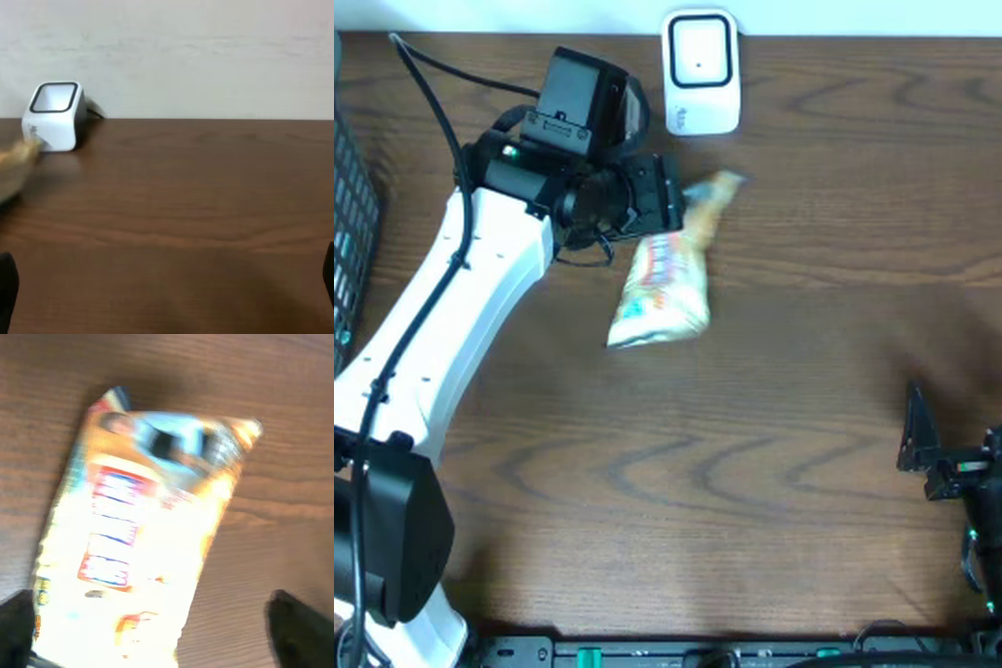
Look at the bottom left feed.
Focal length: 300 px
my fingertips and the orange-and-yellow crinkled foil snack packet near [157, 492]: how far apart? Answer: 9.7 centimetres.
